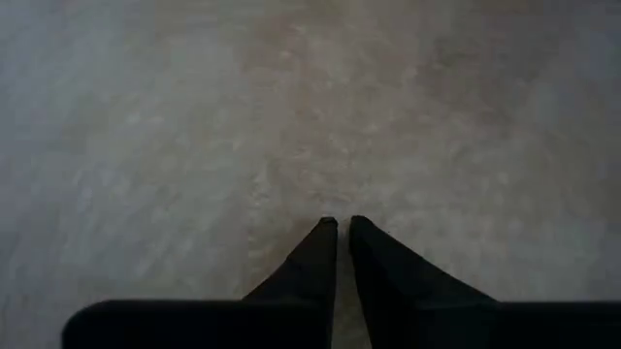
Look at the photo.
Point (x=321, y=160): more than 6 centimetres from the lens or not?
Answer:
yes
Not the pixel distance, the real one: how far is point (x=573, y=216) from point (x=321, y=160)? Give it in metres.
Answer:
~0.092 metres
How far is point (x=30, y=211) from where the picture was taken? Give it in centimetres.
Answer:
~10.7 centimetres
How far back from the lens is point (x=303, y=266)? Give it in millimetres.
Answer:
~70 millimetres
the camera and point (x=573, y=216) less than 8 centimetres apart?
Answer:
no
